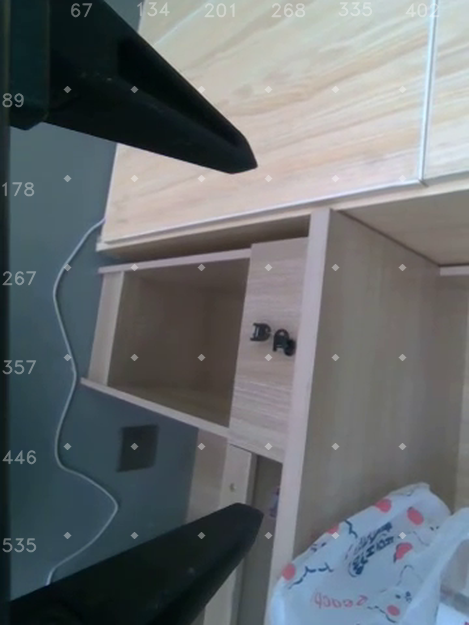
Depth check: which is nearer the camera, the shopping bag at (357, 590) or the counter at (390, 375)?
The shopping bag.
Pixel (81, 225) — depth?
103.2 cm.
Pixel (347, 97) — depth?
53.2 cm.
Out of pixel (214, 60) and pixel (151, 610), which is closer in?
Pixel (151, 610).
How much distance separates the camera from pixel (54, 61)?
7.2 cm.
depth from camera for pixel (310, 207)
56.5 cm.
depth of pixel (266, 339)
58.2 cm.
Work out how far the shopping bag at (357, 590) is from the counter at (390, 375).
28.7 cm.
